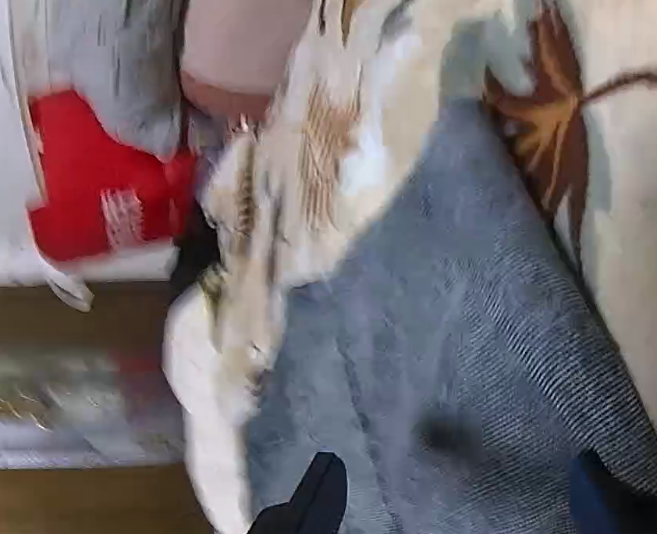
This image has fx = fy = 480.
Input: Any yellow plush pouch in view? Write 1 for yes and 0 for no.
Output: 0
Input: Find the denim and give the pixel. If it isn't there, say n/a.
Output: (445,376)
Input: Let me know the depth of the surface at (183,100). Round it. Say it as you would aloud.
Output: Seventy-one centimetres.
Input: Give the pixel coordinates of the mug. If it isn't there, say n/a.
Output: n/a
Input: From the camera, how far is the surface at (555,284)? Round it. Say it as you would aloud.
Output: Eleven centimetres.
